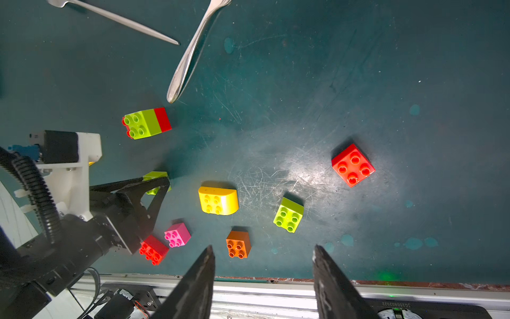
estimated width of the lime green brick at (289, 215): 31 millimetres
